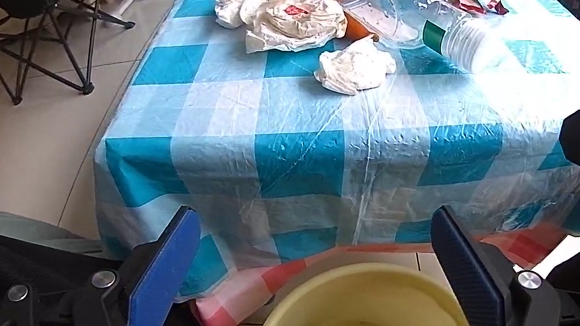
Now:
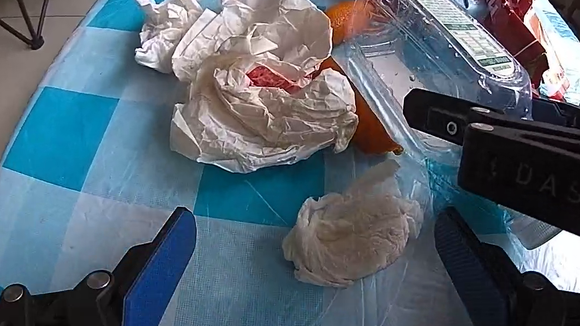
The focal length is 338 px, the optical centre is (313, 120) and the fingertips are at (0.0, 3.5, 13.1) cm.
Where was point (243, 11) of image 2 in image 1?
out of view
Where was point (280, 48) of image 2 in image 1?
out of view
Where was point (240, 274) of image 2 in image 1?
[292, 96]
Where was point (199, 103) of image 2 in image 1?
[260, 26]
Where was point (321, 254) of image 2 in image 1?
[336, 73]
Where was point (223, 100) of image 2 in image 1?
[273, 22]
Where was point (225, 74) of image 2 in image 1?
[272, 10]
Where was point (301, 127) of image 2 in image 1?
[316, 25]
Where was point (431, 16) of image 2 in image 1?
out of view
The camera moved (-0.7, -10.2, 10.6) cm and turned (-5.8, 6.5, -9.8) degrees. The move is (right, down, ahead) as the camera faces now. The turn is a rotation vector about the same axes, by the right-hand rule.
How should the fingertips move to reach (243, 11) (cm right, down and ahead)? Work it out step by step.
Match in image 1: out of view, so can't triangulate
Depth by eye ≈ 16.7 cm
Right of the camera ≈ -3.7 cm
Down from the camera ≈ -5.7 cm
Offset = (right, down, depth) - fingertips = (-3.7, -5.7, 16.7) - (0.0, 3.5, 13.1) = (-3.7, -9.2, 3.6) cm
Would the fingertips close on that exact spot? no
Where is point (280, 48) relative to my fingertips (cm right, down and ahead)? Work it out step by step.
Match in image 1: out of view, so can't triangulate
Depth by eye ≈ 15.8 cm
Right of the camera = (x - centre x) × depth / focal length = (280 - 313) × 15.8 / 338 = -1.5 cm
Down from the camera = (y - centre y) × depth / focal length = (48 - 120) × 15.8 / 338 = -3.4 cm
Offset = (right, down, depth) - fingertips = (-1.5, -3.4, 15.8) - (0.0, 3.5, 13.1) = (-1.5, -6.9, 2.7) cm
Would the fingertips close on that exact spot? no
